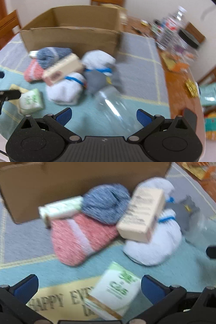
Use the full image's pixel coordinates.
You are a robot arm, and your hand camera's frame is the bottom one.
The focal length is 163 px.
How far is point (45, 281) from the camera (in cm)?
19.7
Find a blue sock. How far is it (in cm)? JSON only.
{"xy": [104, 202], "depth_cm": 18.2}
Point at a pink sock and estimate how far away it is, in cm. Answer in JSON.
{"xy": [78, 239], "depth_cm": 19.6}
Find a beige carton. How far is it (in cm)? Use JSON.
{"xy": [141, 213], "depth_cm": 19.2}
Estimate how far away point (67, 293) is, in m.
0.189
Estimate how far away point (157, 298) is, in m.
0.105
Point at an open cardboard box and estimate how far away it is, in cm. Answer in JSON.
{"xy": [83, 163], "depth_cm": 19.5}
